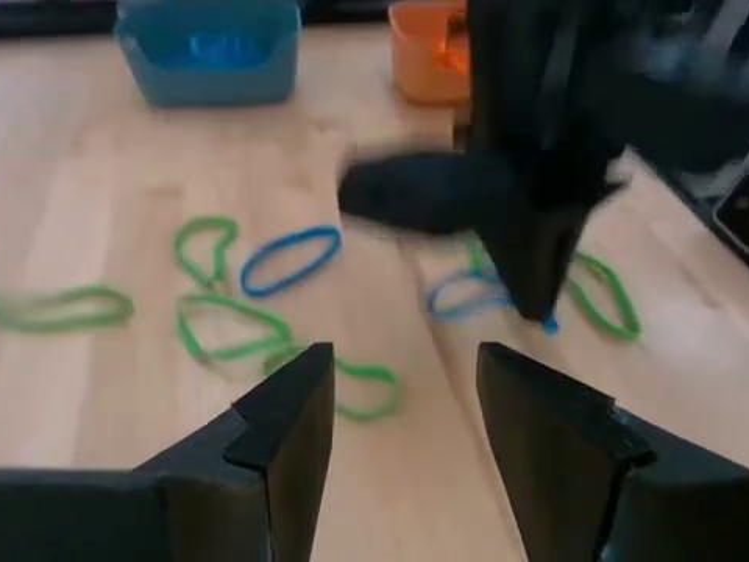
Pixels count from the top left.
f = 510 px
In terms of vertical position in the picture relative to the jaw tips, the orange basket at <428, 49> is further up.
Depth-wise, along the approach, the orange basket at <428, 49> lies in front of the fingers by 374mm.
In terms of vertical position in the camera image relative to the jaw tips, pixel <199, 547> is further down.
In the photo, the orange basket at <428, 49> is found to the right of the gripper.
